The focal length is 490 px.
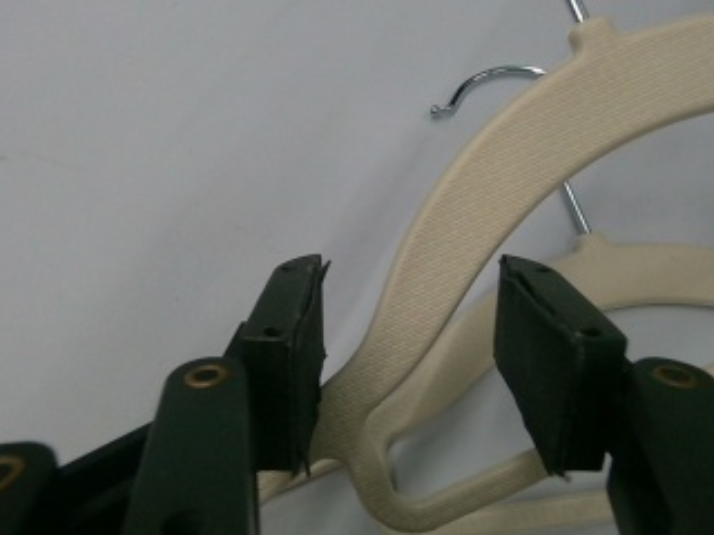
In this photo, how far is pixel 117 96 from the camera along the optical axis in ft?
0.700

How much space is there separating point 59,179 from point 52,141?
0.023 m

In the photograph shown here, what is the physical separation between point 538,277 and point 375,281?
0.232ft

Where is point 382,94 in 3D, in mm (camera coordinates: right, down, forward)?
(10, -67, 188)

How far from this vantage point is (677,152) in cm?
15.6

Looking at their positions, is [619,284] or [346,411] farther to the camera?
[619,284]

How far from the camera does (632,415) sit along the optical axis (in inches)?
2.45

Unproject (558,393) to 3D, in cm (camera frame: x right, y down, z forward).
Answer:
(3.1, 1.9, 7.4)

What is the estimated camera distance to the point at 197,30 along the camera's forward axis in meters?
0.223

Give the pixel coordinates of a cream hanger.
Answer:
(512,190)

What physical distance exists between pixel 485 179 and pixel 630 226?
0.315 ft

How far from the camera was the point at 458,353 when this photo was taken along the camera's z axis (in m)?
0.126

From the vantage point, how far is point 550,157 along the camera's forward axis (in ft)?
0.245

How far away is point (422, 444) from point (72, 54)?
237 mm

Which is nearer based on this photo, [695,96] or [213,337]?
[695,96]

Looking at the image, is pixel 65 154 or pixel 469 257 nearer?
pixel 469 257

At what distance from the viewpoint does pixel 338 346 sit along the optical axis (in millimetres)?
147

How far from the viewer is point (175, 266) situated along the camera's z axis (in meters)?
0.170
